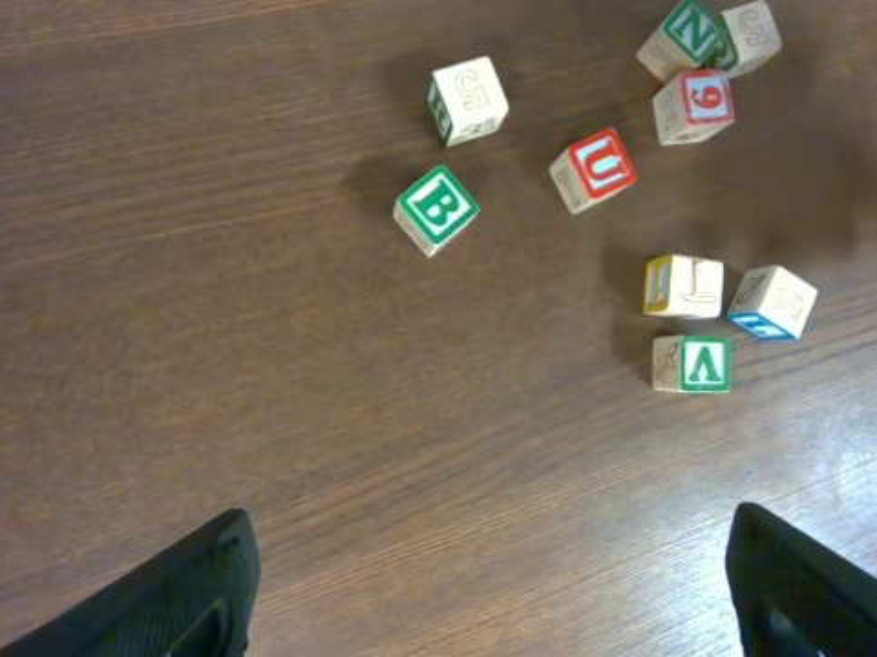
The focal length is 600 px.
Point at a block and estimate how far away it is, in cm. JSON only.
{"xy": [468, 101], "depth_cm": 29.2}
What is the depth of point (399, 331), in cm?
30.8
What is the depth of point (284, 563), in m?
0.288
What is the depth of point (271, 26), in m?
0.304
